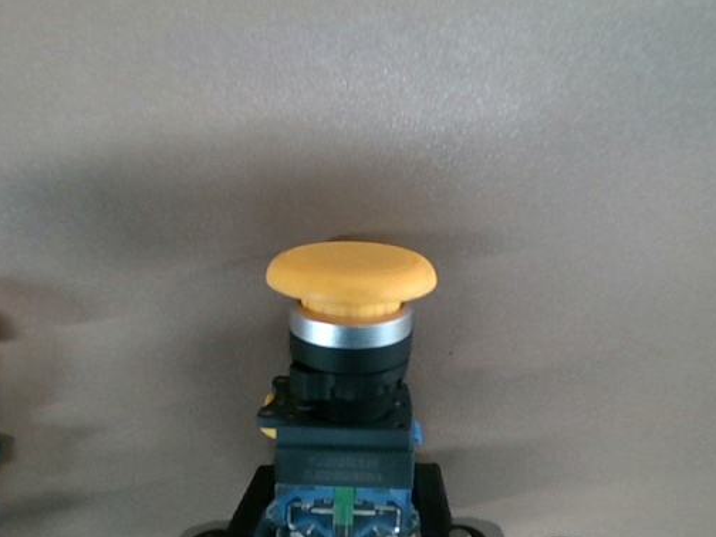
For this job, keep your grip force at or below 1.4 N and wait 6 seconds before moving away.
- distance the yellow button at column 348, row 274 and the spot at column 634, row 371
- 9.1 cm
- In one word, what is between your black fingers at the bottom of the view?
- Button
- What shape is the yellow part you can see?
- It is a wide, rounded mushroom-head shape.
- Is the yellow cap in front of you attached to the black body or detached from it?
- The yellow cap is attached to the black body.
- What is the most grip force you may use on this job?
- 1.4 N
